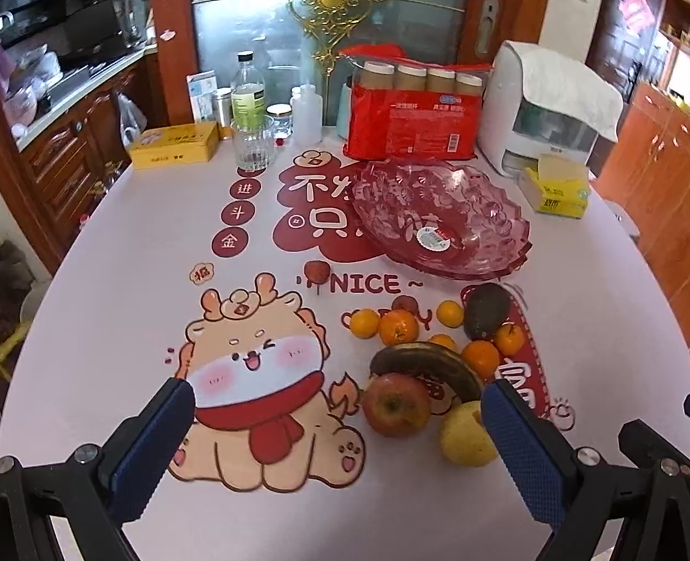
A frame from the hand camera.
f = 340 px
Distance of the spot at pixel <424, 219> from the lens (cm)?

54.9 centimetres

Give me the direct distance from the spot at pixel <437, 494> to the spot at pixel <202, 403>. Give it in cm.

26.4 centimetres

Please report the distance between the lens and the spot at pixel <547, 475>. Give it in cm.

6.4 centimetres

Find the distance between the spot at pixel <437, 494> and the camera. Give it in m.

0.285 metres

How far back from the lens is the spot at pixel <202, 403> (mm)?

328 millimetres

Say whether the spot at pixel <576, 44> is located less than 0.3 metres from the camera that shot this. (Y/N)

N

